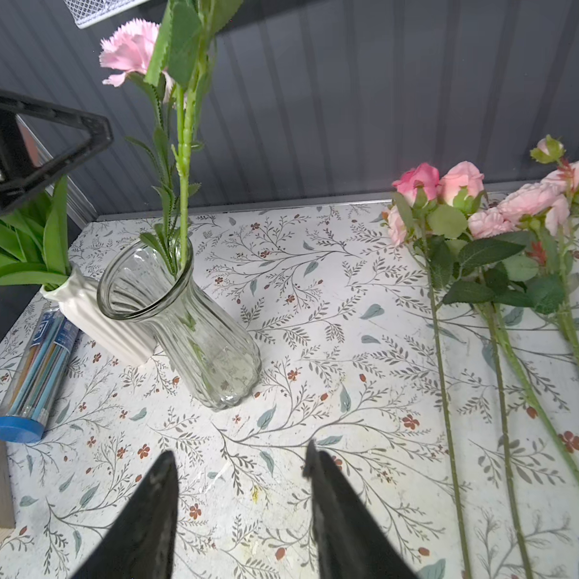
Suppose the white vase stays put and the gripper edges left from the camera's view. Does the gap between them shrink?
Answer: Yes
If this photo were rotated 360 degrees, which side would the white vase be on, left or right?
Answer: Left
